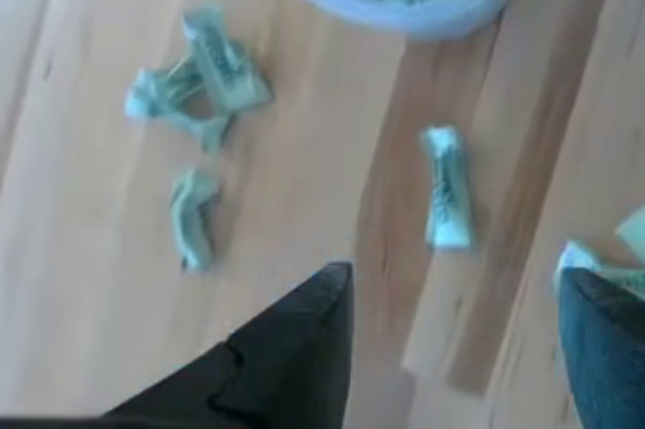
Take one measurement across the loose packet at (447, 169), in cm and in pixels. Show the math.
Physical size: about 5.9 cm
Edges: (445, 126), (452, 248)
Apparent size = sqrt((452 - 445)^2 + (248 - 126)^2) = 122 px
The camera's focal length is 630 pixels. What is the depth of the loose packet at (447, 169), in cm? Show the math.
Distance from the camera = focal length * physical size / apparent size = 630 * 5.9 / 122 = 30.5 cm
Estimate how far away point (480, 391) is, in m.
0.303
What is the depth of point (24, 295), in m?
0.371
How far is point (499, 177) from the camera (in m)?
0.302
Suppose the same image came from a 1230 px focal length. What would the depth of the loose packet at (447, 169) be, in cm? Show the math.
Distance from the camera = focal length * physical size / apparent size = 1230 * 5.9 / 122 = 59.5 cm
